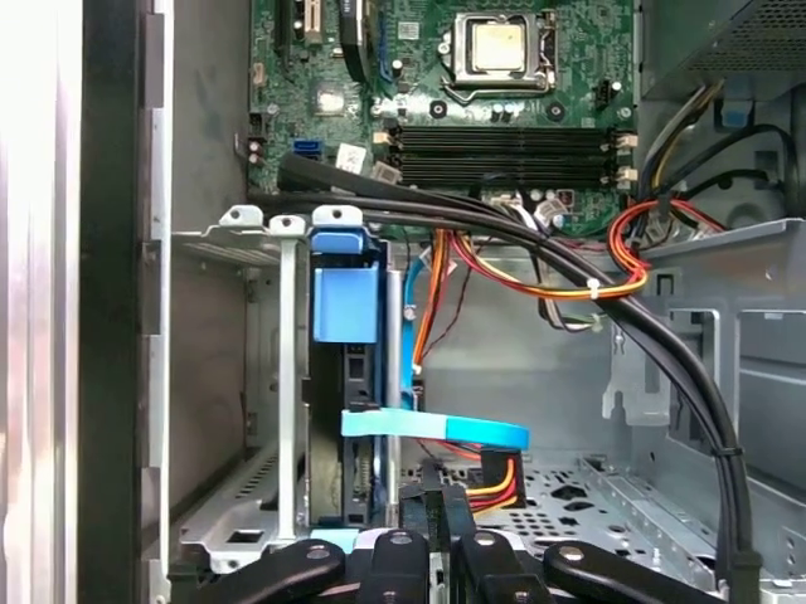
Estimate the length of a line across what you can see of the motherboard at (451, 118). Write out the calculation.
Actual span ≈ 24.3 cm
Endpoints: (251, 118), (634, 118)
Span in the image = 634 - 251 = 383 px
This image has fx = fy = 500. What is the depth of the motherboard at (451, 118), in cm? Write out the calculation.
Distance = focal length · actual span / span in the image = 500 · 24.3 / 383 = 31.7 cm
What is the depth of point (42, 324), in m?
0.335
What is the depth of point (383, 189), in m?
0.247
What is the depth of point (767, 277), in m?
0.199
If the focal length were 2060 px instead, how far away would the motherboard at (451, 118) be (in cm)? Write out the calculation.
Distance = focal length · actual span / span in the image = 2060 · 24.3 / 383 = 130.7 cm
